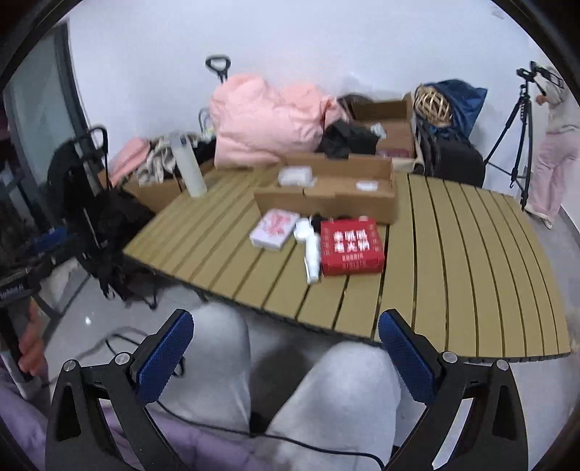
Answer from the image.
pixel x=236, y=384 depth (from camera): 29.5 cm
pixel x=262, y=222 observed depth: 48.2 cm
pixel x=145, y=284 depth estimate: 110.1 cm
